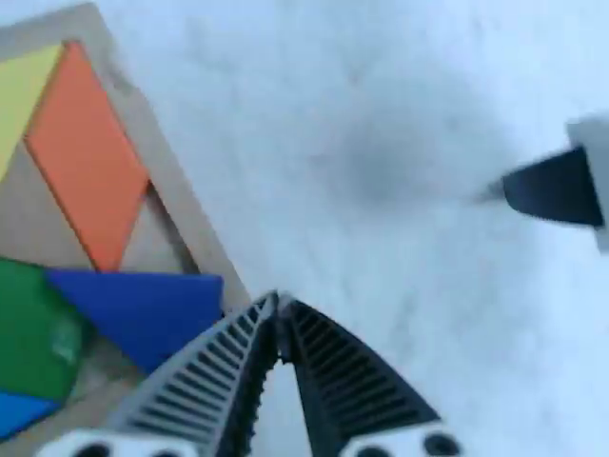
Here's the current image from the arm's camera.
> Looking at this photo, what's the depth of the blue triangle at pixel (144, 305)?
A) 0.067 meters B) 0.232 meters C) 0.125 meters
C
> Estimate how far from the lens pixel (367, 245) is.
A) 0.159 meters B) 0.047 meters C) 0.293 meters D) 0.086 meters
A
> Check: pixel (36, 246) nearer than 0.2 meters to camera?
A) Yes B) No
A
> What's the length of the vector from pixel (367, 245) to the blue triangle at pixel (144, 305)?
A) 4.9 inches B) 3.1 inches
B
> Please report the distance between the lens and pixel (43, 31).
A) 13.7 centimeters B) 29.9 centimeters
A
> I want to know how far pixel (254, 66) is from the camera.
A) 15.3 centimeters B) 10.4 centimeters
A
